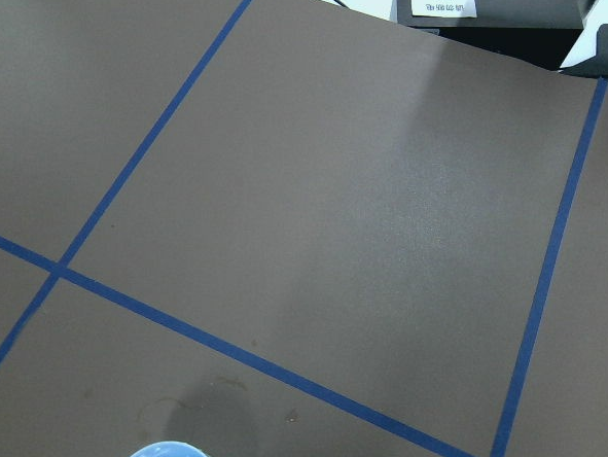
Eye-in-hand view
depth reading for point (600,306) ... 40.2 cm
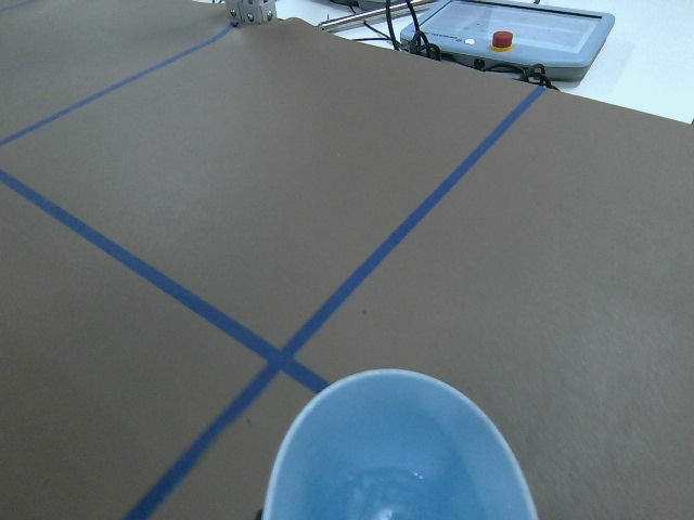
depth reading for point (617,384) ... 27.3 cm
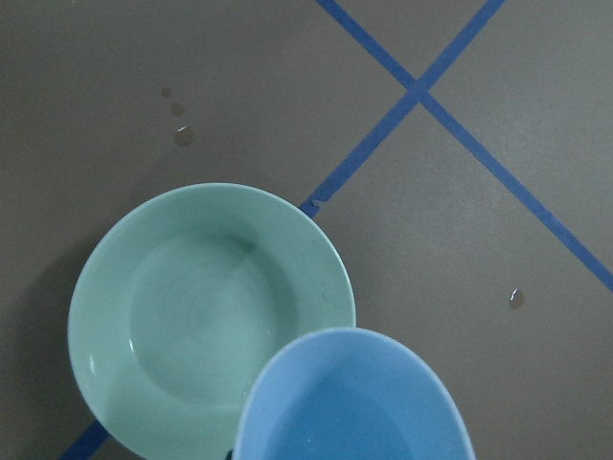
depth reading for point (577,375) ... 27.7 cm
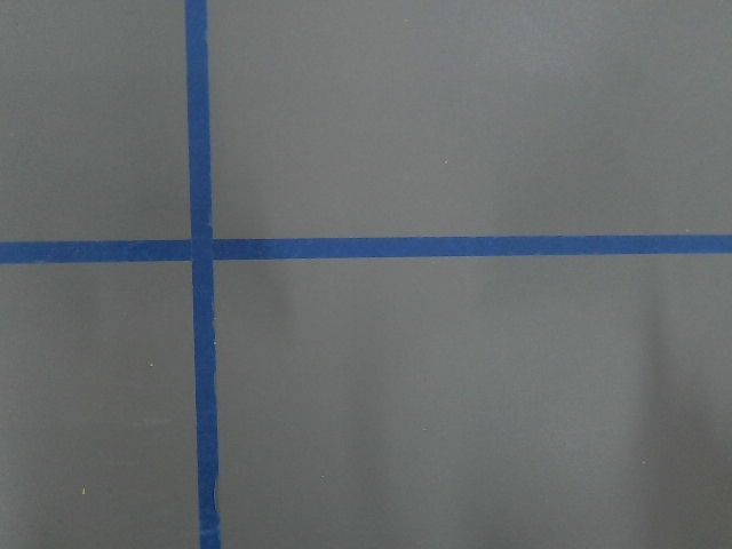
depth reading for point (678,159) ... 28.2 cm
